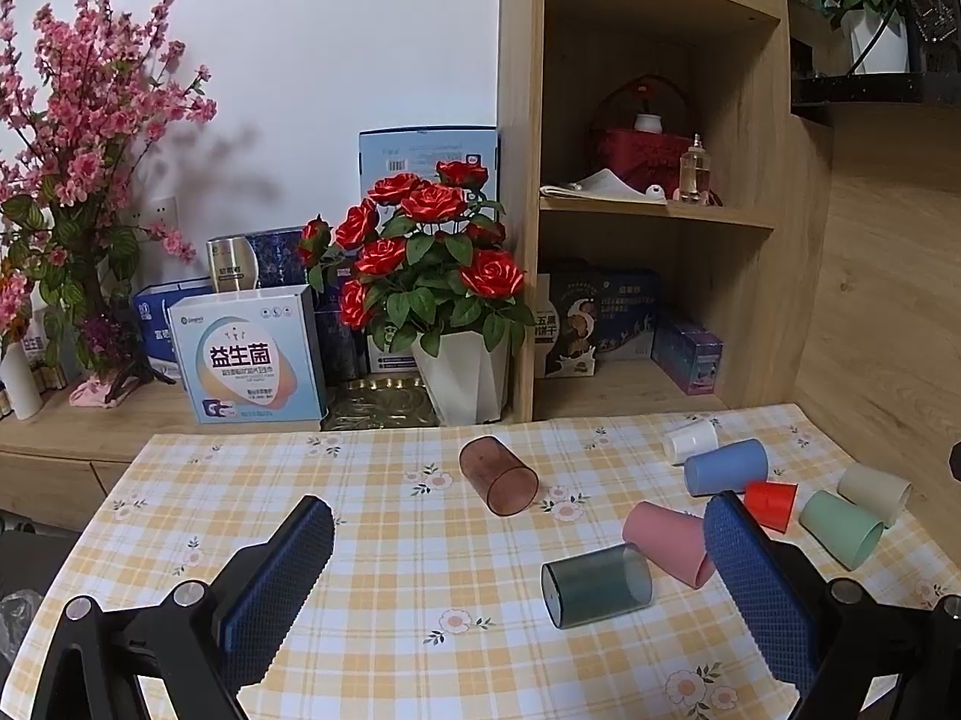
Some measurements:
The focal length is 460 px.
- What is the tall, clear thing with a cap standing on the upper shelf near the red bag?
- It is a clear bottle with a cap.
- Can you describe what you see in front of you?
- I see a table with a yellow and white checked, floral cloth, and several colourful cups lying on their sides on it. Behind it are red and pink flowers, a number of boxes and a wooden shelf unit against the wall. My two dark gripper fingers show at the bottom of the view.
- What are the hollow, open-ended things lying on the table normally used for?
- Holding drinks
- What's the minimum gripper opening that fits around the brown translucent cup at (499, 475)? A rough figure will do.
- 7 cm
